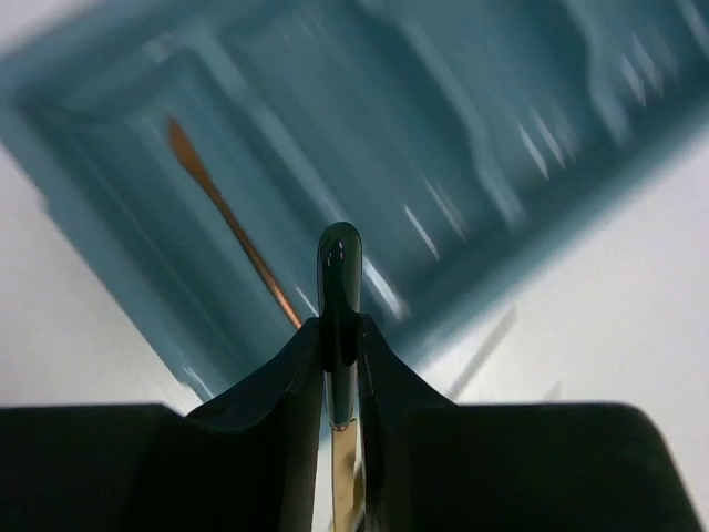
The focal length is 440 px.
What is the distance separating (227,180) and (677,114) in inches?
14.83

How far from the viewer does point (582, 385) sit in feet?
1.341

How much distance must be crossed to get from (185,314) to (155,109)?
0.547ft

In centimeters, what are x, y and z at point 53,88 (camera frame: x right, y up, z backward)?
(-18.5, 11.1, -26.4)

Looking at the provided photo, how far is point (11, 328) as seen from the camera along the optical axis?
0.330 meters

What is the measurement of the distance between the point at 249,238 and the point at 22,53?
7.03 inches

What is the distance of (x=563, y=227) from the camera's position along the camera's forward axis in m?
0.322

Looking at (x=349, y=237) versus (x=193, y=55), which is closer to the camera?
(x=349, y=237)

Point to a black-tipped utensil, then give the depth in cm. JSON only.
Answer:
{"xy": [339, 261], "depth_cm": 13.2}

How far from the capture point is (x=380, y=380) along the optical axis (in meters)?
0.089

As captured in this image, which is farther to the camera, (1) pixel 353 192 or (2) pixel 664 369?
(2) pixel 664 369

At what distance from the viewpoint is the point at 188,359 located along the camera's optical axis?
0.269m

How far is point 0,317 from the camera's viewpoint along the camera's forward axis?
1.080ft

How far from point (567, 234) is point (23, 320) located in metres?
0.413

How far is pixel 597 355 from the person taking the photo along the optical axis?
0.412m

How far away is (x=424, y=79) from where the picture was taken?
331mm

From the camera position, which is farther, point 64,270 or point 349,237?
point 64,270

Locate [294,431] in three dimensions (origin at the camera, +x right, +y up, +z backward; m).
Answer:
(-0.011, -0.029, -0.079)
